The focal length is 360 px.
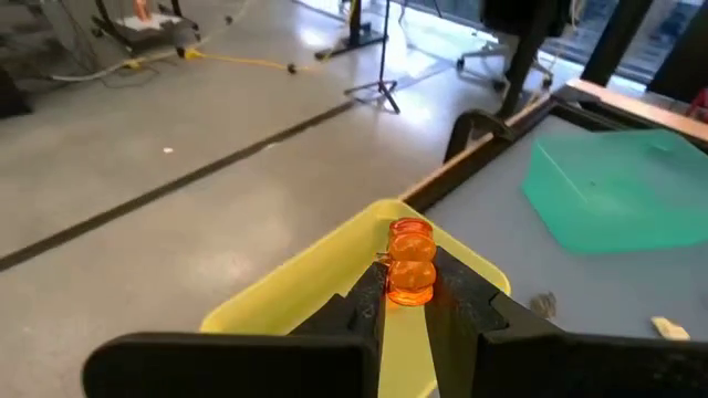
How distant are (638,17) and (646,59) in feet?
4.303

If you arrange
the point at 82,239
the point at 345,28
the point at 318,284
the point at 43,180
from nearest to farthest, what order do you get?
1. the point at 318,284
2. the point at 82,239
3. the point at 43,180
4. the point at 345,28

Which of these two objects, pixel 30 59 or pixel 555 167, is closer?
pixel 555 167

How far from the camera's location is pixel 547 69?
267.6 centimetres

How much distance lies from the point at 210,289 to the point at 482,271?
3.853 feet

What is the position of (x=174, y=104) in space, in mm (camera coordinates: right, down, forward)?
(-1098, -591, 2137)

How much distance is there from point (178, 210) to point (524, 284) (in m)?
1.484

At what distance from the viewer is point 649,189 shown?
0.445 meters

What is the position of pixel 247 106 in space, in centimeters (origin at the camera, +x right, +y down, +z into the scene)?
(-66.7, -58.5, 217.0)

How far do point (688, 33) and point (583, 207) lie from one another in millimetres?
2857

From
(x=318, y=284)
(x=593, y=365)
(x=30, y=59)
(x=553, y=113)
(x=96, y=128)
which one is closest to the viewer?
(x=593, y=365)

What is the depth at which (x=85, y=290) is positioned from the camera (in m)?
1.217

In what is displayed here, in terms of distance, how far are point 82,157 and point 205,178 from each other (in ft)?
2.098

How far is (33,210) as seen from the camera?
57.51 inches

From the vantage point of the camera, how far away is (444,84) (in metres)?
2.565

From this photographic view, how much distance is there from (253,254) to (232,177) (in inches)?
19.21

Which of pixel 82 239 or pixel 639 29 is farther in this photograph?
pixel 639 29

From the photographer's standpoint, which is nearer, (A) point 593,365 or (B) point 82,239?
(A) point 593,365

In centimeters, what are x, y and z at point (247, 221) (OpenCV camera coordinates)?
(-45.5, 7.8, 148.6)

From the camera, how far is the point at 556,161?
42.6 cm

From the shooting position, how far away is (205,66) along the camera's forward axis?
8.294 feet

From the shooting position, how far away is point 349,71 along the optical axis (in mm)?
2604

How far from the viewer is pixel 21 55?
7.109 ft
